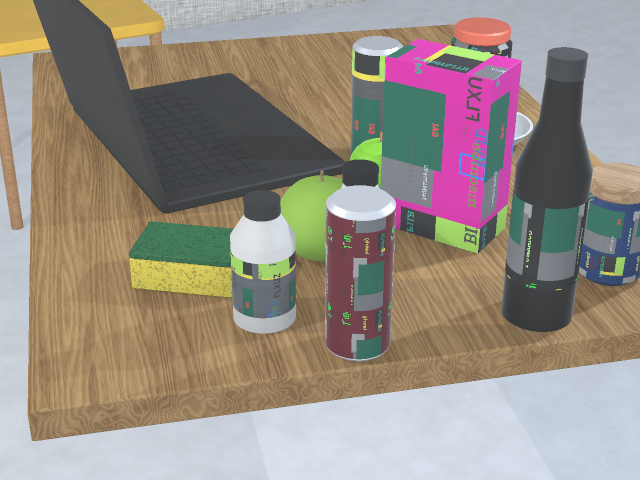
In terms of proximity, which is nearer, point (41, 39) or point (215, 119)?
point (215, 119)

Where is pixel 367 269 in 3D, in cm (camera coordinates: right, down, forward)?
(3.6, 2.2, 81.5)

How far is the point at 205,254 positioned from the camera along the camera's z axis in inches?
36.75

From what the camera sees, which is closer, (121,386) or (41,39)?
(121,386)

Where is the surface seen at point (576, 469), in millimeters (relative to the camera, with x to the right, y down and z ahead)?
(439, 393, 1852)

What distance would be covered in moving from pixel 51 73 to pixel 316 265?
1.993 ft

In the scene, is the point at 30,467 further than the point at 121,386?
Yes

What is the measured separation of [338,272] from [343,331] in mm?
52

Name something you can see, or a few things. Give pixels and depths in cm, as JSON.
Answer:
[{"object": "sponge", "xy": [182, 259], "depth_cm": 92.9}, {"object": "box", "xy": [449, 141], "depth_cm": 97.7}]

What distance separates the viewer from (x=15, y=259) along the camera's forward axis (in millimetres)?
2467

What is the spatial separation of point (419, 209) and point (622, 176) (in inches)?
7.59

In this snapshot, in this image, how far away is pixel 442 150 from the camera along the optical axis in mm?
985

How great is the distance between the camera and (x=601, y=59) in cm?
365.5

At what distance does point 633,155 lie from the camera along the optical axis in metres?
2.977

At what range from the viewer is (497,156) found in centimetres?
98.5

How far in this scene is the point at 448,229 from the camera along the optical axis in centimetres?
101.8

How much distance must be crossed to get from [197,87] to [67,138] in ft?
0.623

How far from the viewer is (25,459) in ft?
6.130
